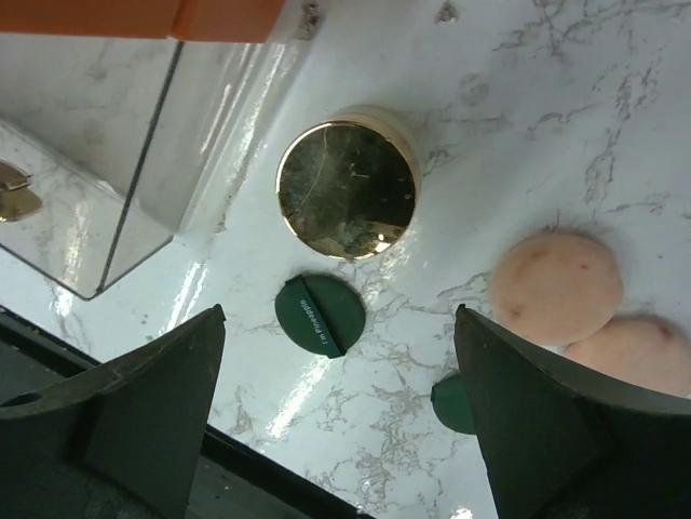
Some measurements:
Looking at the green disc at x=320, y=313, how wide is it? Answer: 50 millimeters.
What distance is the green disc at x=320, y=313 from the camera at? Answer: 235 millimeters.
